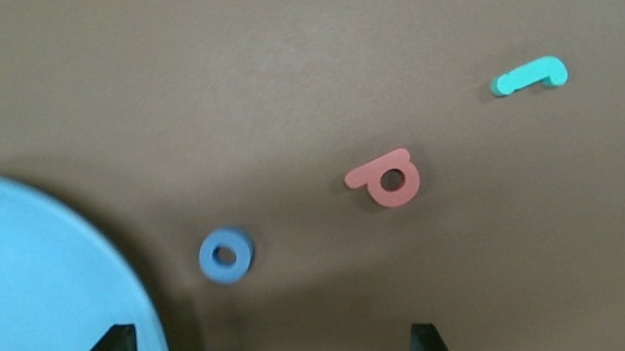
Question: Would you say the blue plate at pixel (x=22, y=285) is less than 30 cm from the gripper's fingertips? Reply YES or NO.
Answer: YES.

